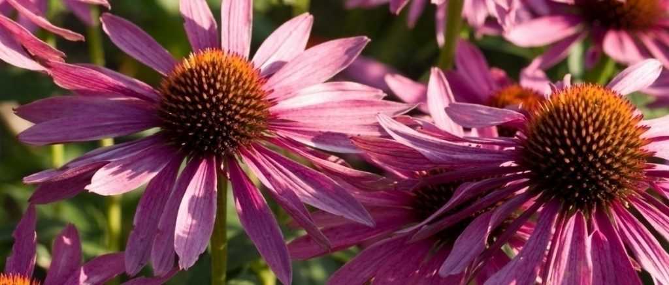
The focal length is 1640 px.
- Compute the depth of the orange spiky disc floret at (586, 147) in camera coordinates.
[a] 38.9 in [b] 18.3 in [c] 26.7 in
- [b]
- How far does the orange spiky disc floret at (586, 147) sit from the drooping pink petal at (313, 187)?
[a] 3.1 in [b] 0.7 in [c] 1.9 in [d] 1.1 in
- [a]
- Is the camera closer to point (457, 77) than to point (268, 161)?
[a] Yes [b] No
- [b]
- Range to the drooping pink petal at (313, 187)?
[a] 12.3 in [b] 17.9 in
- [b]
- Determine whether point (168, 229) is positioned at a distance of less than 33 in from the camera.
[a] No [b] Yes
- [b]
